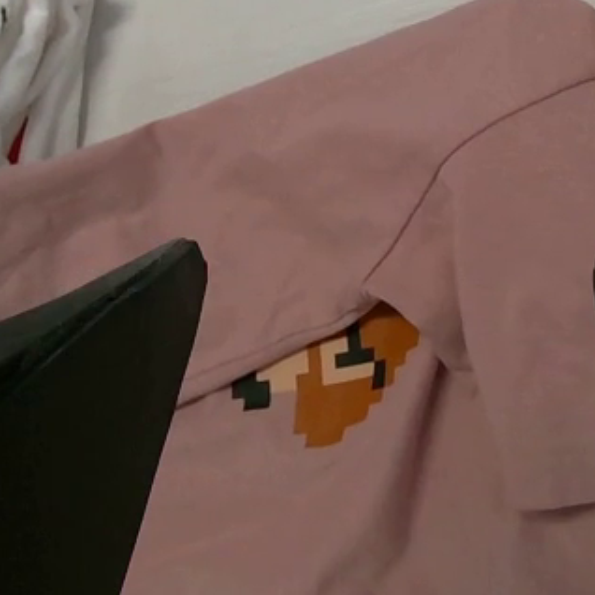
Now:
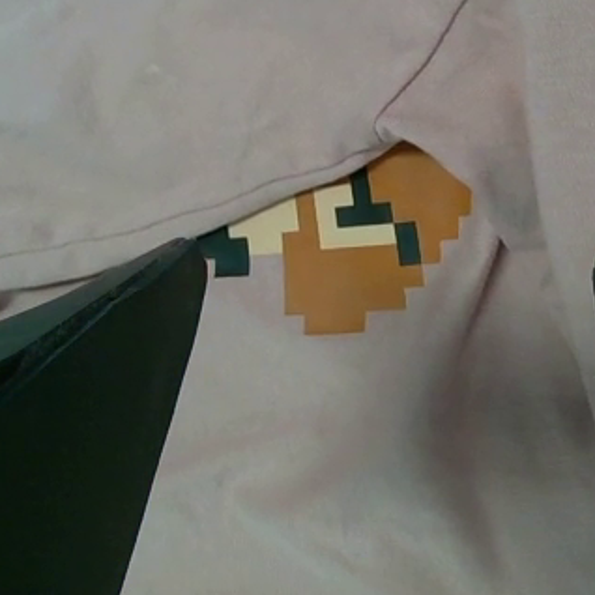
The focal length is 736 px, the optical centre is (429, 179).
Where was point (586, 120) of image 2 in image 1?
[491, 272]
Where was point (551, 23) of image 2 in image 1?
[468, 214]
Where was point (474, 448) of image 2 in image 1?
[428, 530]
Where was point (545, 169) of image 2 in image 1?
[467, 305]
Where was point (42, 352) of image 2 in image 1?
on the gripper
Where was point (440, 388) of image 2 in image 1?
[404, 483]
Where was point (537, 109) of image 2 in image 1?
[462, 267]
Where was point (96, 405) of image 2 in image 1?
on the gripper
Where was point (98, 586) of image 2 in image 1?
on the gripper
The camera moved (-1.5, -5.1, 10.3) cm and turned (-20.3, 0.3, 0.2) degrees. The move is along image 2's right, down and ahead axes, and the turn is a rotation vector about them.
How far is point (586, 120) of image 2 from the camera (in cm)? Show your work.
Same point in image 1: (491, 272)
Lens distortion: small
Corrected for the turn = (491, 272) rotated by (20.3, -0.3, -0.2) degrees = (488, 8)
Parallax in y = 8 − 120 = -112 px
Pixels from centre = 8 − 179 = -171 px
Depth = (focal length × move down − pixels from centre × move ahead) / parallax = (736 × (-5.1) − (-171) × 10.3) / (-112) = (-3753.6 − (-1761.3)) / (-112) = -1992.3 / (-112) = 17.8 cm
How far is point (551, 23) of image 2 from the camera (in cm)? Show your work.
Same point in image 1: (468, 214)
Lens distortion: small
Corrected for the turn = (468, 214) rotated by (20.3, -0.3, -0.2) degrees = (466, -54)
Parallax in x = 466 − 551 = -85 px
Pixels from centre = 466 − 429 = 37 px
Depth = (focal length × move right − pixels from centre × move ahead) / parallax = (736 × (-1.5) − 37 × 10.3) / (-85) = (-1104 − 381.1) / (-85) = -1485.1 / (-85) = 17.5 cm
